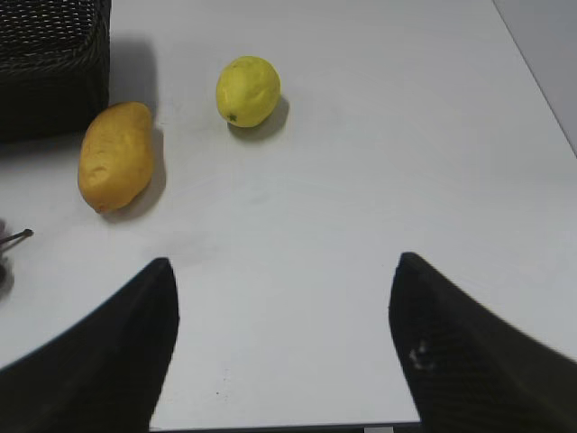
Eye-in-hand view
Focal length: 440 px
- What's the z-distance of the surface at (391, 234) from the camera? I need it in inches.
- 13.8in.
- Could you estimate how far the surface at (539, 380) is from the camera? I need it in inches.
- 2.7in.
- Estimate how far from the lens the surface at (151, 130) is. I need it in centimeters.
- 42.9cm.
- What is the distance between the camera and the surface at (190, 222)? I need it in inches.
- 14.8in.
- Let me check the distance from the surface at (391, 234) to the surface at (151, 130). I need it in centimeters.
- 24.7cm.
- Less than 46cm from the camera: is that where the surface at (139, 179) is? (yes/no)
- Yes.
